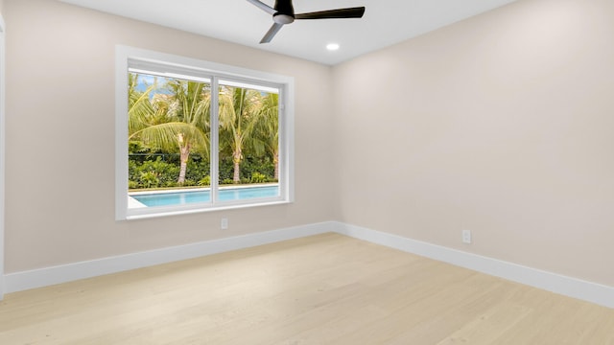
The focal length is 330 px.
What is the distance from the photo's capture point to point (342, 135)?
185 inches

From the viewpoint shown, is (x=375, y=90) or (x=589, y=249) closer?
(x=589, y=249)

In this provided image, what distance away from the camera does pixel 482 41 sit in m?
3.13

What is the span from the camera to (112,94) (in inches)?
124

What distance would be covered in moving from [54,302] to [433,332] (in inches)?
108

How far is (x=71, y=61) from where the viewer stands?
2943 mm

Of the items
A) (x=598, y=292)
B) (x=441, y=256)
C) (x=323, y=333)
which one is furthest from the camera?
(x=441, y=256)

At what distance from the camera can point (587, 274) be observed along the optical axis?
2.53m

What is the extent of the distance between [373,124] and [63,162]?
3.35 m

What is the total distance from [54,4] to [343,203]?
12.5ft

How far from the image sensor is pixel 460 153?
3.34m

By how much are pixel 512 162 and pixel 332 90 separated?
8.65 ft

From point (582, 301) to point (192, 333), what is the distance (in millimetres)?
2859

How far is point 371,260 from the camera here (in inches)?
138

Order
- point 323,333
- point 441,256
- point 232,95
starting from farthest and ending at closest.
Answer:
point 232,95 > point 441,256 > point 323,333

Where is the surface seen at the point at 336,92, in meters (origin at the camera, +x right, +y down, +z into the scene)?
(0.42, -1.16, 4.76)

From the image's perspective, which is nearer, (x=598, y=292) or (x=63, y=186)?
(x=598, y=292)

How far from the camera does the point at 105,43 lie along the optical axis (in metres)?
3.10

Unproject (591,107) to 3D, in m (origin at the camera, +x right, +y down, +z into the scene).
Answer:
(2.16, -0.49, 2.49)

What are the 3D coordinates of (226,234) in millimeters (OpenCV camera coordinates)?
(-951, 734, 3891)

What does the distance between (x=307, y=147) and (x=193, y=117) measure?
1.58m

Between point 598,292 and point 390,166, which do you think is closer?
point 598,292

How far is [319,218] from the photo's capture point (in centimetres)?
475
